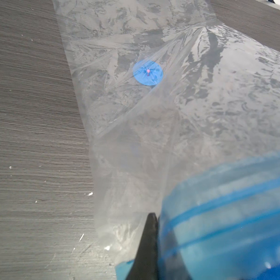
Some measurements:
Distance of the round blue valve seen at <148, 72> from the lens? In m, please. roughly 0.277 meters
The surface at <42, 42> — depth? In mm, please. roughly 267 millimeters
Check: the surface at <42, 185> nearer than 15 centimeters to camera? nope
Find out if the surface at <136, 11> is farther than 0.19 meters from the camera yep
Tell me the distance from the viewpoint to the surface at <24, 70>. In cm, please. roughly 25.9 centimeters
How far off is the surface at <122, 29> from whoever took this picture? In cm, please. roughly 28.4 centimeters
